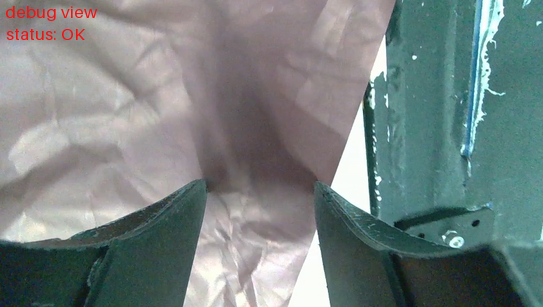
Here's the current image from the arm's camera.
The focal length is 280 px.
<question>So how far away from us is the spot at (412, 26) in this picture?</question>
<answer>Close to 145 millimeters.</answer>
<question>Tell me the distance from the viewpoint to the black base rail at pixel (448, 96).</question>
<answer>Maybe 161 millimeters.</answer>
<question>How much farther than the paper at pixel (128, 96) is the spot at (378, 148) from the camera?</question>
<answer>Looks like 28 millimeters.</answer>
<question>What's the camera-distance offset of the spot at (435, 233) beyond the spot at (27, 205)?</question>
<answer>My estimate is 36 millimeters.</answer>
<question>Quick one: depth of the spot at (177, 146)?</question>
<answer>It's about 155 millimeters away.</answer>
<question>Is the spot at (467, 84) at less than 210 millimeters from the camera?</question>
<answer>yep</answer>
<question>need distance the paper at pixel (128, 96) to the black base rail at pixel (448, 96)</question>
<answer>I'd say 179 millimeters.</answer>
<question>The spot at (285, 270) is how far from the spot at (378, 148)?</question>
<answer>Approximately 108 millimeters.</answer>
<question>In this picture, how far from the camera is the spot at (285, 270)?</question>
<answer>200 millimeters, roughly.</answer>
